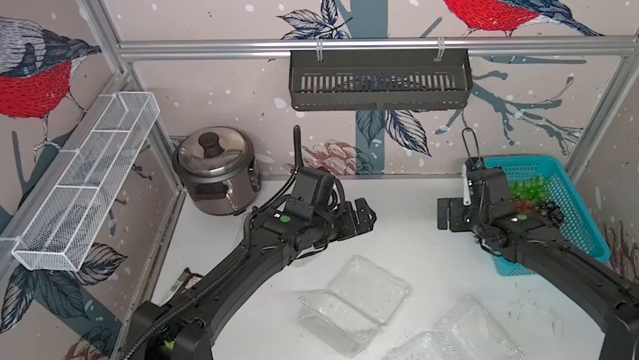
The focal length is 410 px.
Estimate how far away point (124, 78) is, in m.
0.970
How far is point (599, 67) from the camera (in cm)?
100.3
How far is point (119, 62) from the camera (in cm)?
95.5
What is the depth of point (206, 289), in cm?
49.9
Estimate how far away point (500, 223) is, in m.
0.652
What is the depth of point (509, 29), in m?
0.949
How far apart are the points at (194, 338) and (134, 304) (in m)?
0.716
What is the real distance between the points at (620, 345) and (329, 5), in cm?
83.6
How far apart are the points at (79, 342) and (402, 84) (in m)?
0.948
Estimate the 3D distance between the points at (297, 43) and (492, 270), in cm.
73.1
